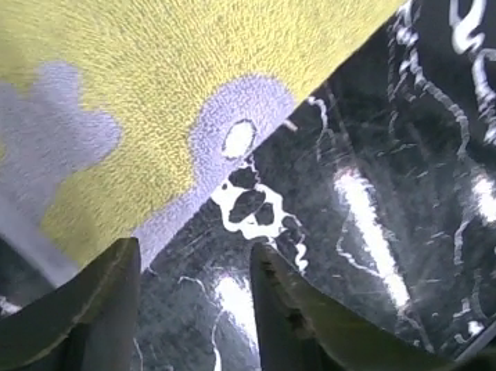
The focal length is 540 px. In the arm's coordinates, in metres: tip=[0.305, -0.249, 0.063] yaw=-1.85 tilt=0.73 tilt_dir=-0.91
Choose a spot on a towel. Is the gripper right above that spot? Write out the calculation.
Towel: at (68, 33)
Spot straight below the gripper: (159, 228)
Offset right in the image ≈ -0.026 m
Offset up in the image ≈ 0.059 m
Image right, in the arm's axes = (cos(yaw), sin(yaw)) = (cos(-1.85), sin(-1.85)) = (-0.276, -0.961)
Image up, in the arm's axes = (-sin(yaw), cos(yaw)) = (0.961, -0.276)
Move = offset right × image right + offset up × image up = -0.026 × (-0.276, -0.961) + 0.059 × (0.961, -0.276) = (0.064, 0.009) m
Goal = tip + move = (0.305, -0.249) + (0.064, 0.009) = (0.369, -0.240) m
Distance to move = √(0.064² + 0.009²) = 0.065 m
Lined up (within 0.02 m)? 0.065 ≥ 0.02, so no
